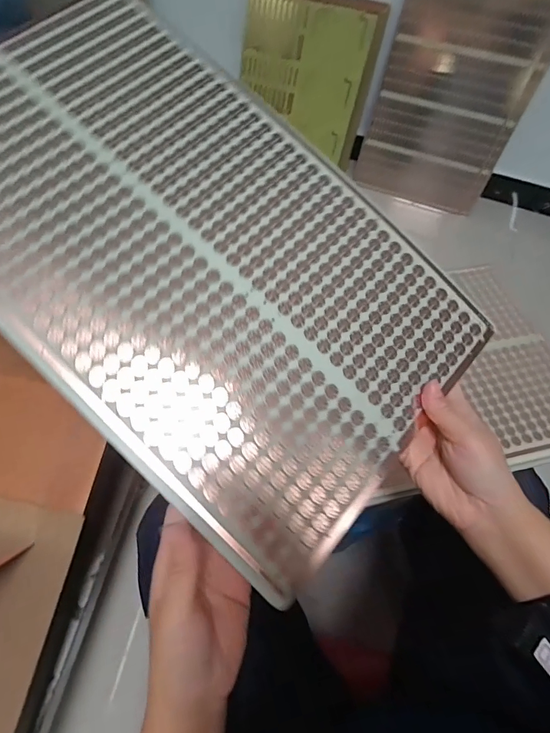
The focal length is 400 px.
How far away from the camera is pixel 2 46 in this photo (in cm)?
33.8

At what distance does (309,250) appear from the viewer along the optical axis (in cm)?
33.9

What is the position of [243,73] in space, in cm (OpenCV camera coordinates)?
(-11.2, -102.0, 137.6)

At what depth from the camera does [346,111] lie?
1337mm

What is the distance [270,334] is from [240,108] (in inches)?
8.48

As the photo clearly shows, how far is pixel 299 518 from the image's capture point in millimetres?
292

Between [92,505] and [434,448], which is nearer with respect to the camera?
[434,448]

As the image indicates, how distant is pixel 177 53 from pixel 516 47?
1.165 m

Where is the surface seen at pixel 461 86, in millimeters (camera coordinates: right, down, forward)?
(551, -834, 1205)

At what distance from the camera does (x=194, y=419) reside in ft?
0.944

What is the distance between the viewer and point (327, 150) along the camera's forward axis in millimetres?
1427

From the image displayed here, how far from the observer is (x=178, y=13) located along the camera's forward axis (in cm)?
172.3

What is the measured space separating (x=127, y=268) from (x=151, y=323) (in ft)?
0.165

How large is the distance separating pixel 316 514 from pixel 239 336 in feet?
0.477

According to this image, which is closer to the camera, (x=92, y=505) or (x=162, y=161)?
(x=162, y=161)

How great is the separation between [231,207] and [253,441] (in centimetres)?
19.6

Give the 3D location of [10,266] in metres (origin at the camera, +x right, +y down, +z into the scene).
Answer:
(-0.199, -0.075, 0.290)

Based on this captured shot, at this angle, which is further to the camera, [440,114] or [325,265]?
[440,114]

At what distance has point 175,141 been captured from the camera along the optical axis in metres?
0.341

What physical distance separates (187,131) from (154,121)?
0.099 ft

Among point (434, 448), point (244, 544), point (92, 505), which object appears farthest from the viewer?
point (92, 505)

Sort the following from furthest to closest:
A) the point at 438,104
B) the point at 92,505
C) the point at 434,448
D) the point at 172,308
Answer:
1. the point at 438,104
2. the point at 92,505
3. the point at 434,448
4. the point at 172,308

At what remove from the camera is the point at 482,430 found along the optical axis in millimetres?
323
